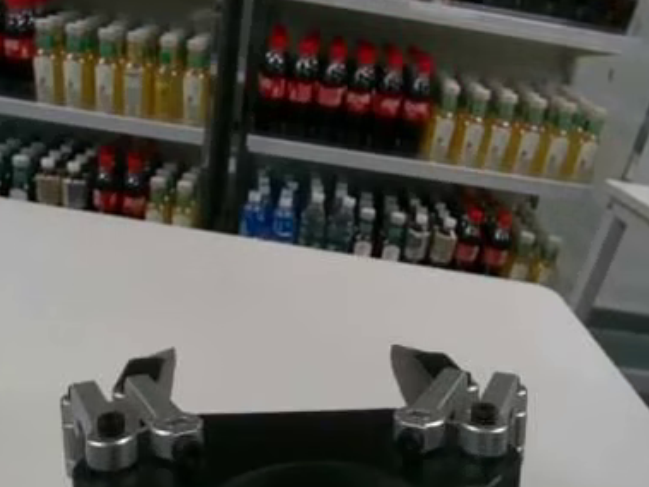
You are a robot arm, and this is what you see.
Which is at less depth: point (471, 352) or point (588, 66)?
Point (471, 352).
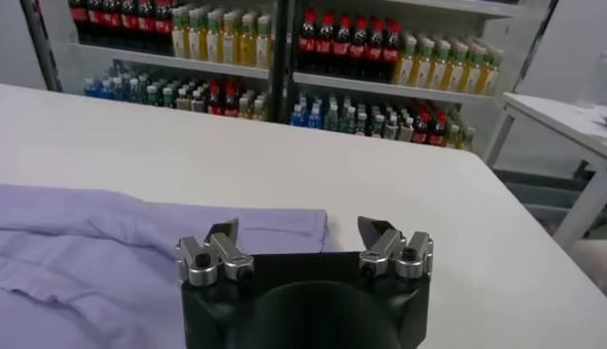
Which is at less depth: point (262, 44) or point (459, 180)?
Point (459, 180).
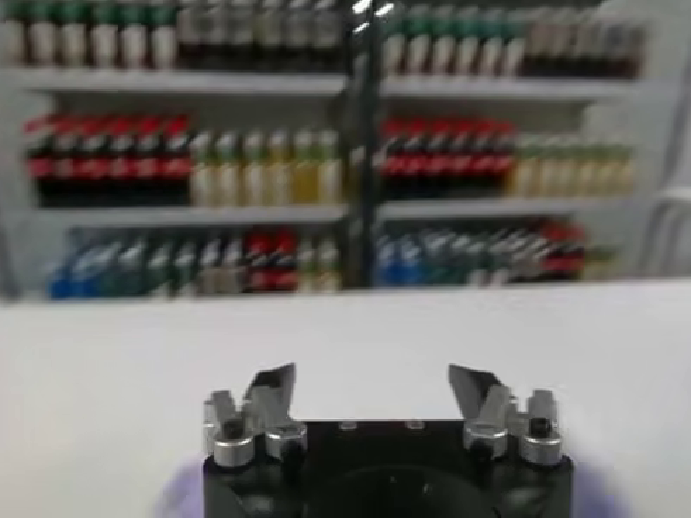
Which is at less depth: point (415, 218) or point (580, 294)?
Point (580, 294).
